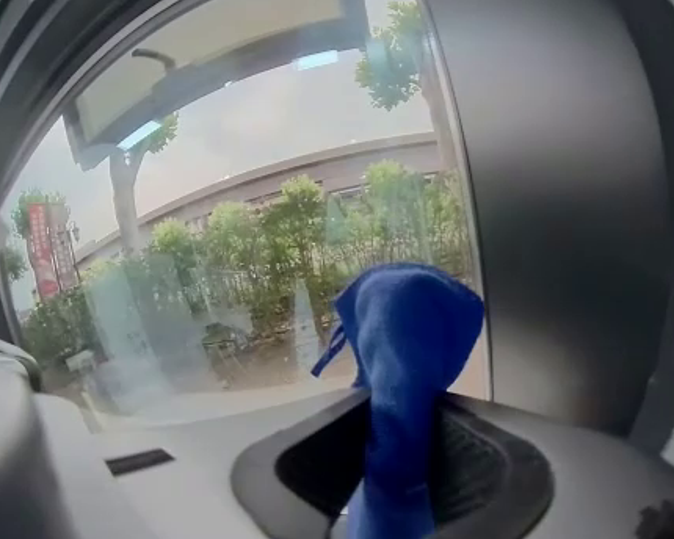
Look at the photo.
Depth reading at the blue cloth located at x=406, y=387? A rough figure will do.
78 millimeters.

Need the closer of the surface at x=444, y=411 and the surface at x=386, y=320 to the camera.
The surface at x=444, y=411.

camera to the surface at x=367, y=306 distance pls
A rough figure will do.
102 millimeters.

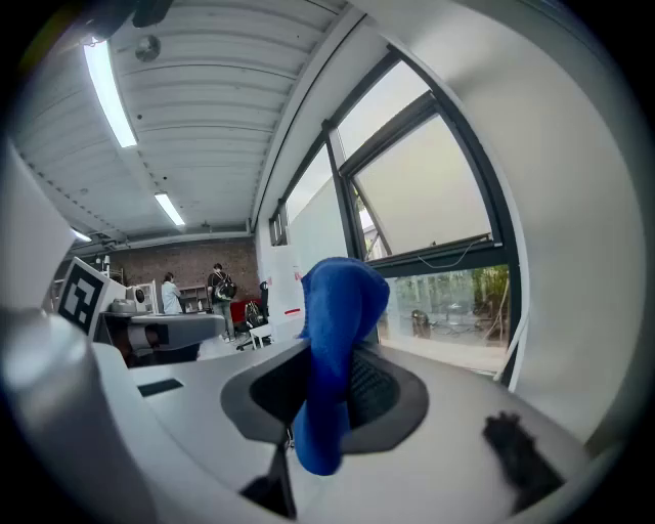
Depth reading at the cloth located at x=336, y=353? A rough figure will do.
84 millimeters.

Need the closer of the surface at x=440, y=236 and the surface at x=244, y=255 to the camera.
The surface at x=440, y=236.

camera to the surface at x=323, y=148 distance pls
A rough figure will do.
1492 millimeters.

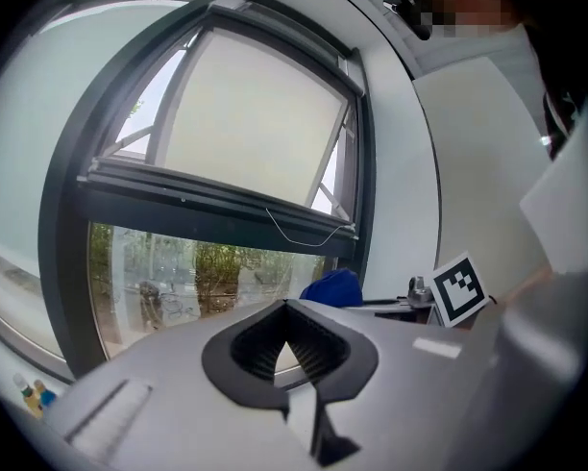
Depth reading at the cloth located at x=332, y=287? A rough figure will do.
203 millimeters.

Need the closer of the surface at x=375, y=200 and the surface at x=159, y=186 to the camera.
The surface at x=159, y=186.

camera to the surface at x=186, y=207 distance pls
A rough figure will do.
260 millimeters.

